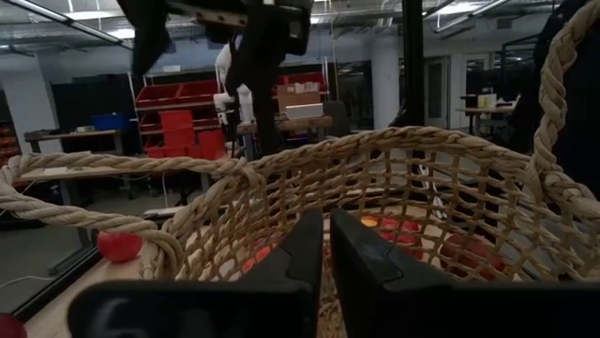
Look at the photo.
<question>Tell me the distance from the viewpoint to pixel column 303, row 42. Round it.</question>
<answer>0.31 metres</answer>
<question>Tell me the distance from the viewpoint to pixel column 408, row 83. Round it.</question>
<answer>0.68 metres</answer>
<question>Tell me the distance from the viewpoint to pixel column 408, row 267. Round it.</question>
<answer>0.06 metres</answer>
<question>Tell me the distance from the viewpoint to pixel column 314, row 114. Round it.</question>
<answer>2.66 metres</answer>
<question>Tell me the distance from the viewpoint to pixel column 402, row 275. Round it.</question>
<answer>0.06 metres</answer>
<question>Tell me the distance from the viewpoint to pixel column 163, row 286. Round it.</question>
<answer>0.03 metres</answer>
